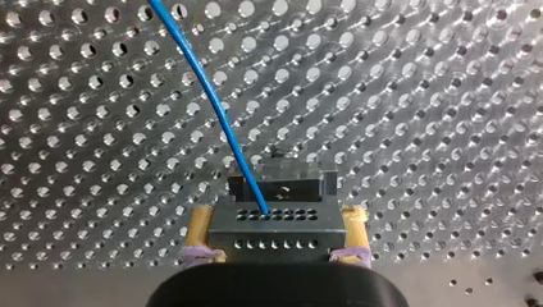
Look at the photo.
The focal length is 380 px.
### What's the distance from my viewpoint to the surface at <168, 228>?
30.1 cm

### What's the distance from my viewpoint to the surface at <372, 68>?
24.3 cm

### What's the distance from my viewpoint to the surface at <7, 246>?
31.1 cm

### What's the distance from my viewpoint to the surface at <404, 53>?
23.8 cm

### What's the distance from my viewpoint to the surface at <474, 64>?
24.2 cm

